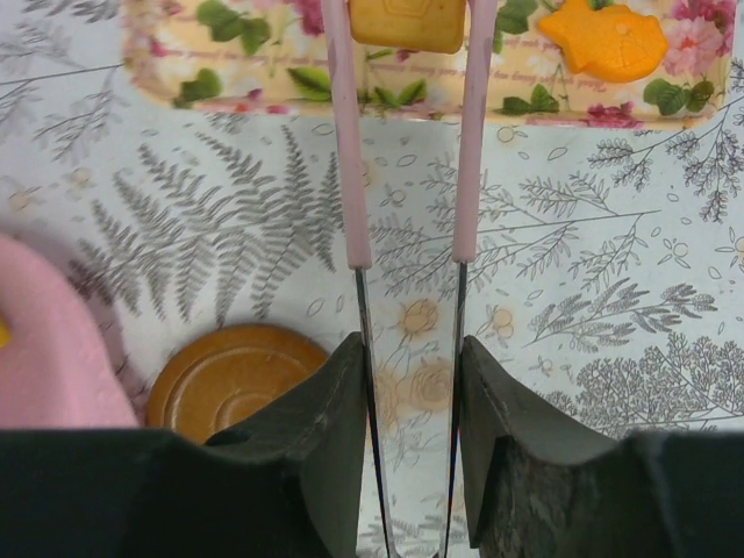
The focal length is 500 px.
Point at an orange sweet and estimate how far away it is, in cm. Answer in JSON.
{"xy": [612, 41], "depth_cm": 24.1}
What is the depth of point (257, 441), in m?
0.072
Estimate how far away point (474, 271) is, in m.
0.269
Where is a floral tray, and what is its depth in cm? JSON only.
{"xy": [221, 55], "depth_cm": 24.6}
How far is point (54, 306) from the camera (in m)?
0.241
